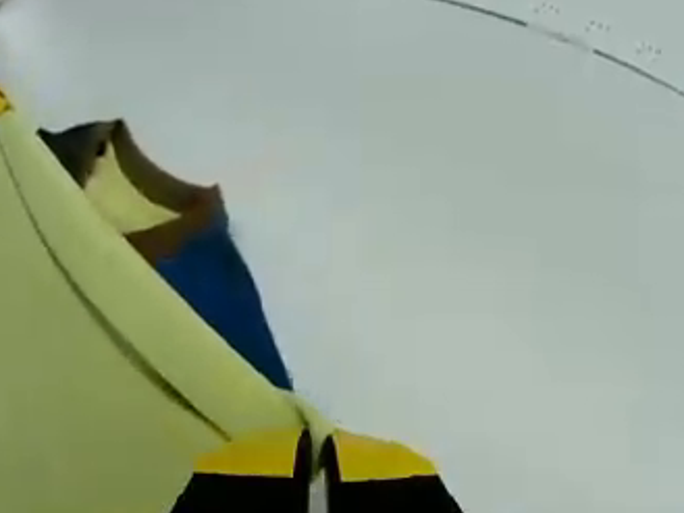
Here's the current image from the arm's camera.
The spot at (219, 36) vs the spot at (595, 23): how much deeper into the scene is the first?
6.8 cm
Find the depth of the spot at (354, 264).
18.8 cm
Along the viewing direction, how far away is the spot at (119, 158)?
24.9 cm
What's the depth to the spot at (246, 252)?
20.2 cm
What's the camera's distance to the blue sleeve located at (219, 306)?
17.9 cm
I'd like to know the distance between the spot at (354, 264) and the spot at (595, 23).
26.9 cm
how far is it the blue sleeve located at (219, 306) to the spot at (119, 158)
14.0 cm
